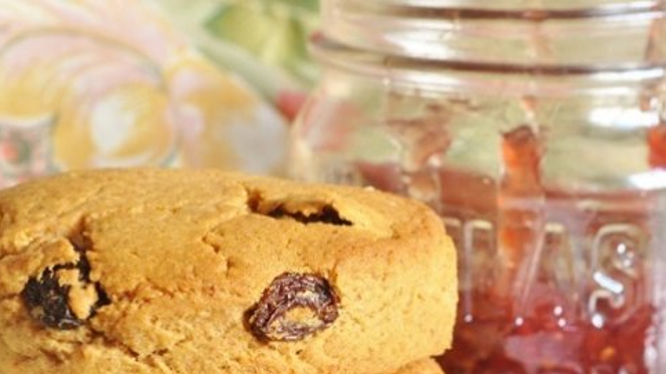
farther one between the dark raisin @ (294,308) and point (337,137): point (337,137)
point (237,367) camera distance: 11.6 inches
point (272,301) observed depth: 11.5 inches
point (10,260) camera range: 11.8 inches
